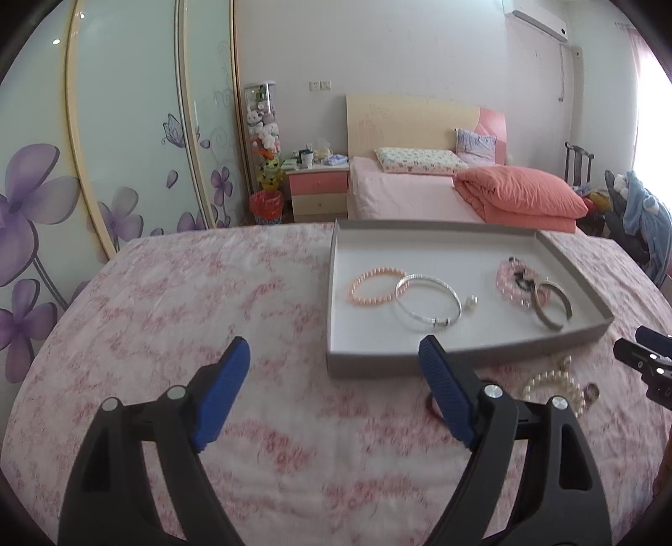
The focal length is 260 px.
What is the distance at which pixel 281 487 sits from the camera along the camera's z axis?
119mm

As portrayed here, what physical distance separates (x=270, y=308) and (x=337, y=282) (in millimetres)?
77

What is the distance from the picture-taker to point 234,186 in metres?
1.806

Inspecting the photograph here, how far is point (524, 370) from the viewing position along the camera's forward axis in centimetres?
17.3

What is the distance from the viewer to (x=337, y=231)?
33.2 cm

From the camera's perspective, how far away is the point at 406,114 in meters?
1.755

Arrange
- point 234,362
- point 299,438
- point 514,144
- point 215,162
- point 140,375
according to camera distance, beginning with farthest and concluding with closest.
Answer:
point 514,144
point 215,162
point 140,375
point 299,438
point 234,362

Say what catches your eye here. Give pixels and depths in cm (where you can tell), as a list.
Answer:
- nightstand [319,189]: 186.1 cm
- pink bead bracelet [374,288]
- pearl bracelet [555,379]
- cloth-covered table [168,315]: 24.6 cm
- bed [420,193]: 134.7 cm
- grey tray [392,363]: 17.0 cm

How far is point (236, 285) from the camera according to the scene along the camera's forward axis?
286mm

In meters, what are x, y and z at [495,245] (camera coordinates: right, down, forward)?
(0.240, -0.043, 0.331)

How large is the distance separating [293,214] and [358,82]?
123.3 centimetres

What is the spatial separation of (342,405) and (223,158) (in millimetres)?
1853

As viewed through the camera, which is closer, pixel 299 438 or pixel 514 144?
pixel 299 438

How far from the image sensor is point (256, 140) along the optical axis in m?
1.765

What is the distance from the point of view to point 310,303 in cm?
26.0

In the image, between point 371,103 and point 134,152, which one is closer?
point 134,152

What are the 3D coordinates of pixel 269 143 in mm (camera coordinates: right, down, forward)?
(-506, -1016, 1775)

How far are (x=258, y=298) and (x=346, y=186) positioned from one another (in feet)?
5.640
